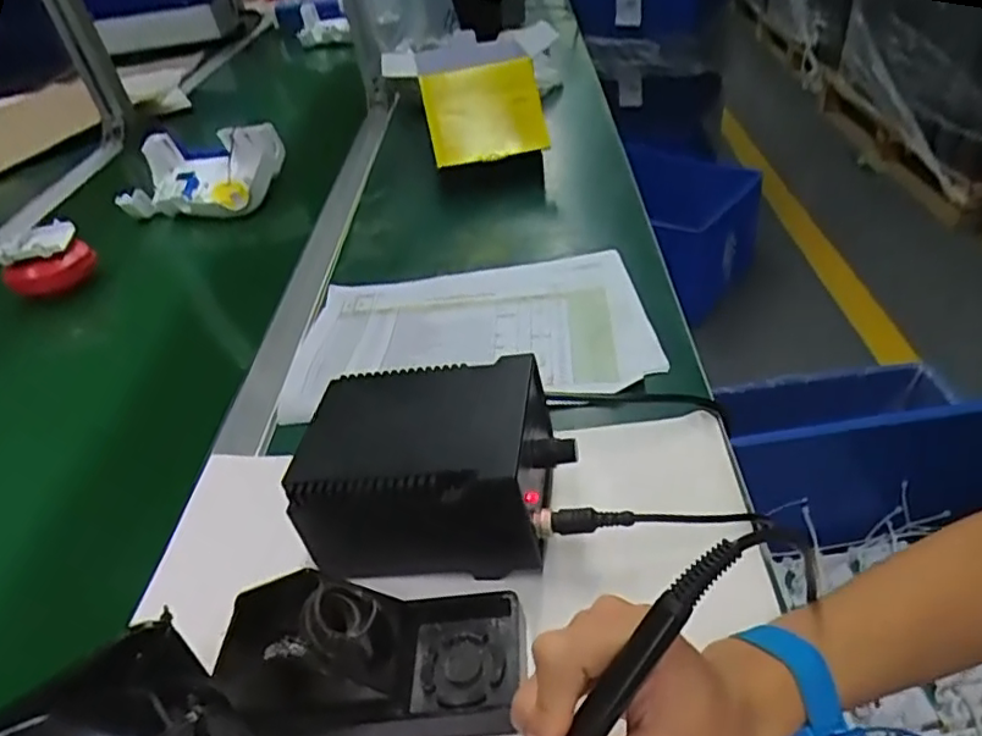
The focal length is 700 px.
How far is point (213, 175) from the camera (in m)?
0.886
